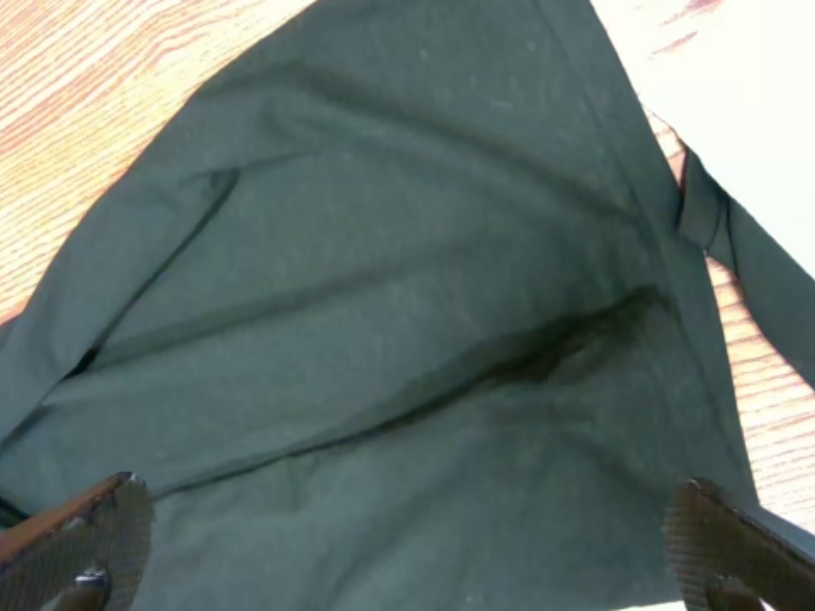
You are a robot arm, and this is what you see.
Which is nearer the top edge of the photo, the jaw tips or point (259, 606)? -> the jaw tips
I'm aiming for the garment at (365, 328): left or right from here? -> left
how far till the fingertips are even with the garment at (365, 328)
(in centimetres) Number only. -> 17.8
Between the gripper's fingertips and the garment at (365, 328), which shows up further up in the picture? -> the garment at (365, 328)
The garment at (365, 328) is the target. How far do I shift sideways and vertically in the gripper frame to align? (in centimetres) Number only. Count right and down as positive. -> -2.2, 5.7
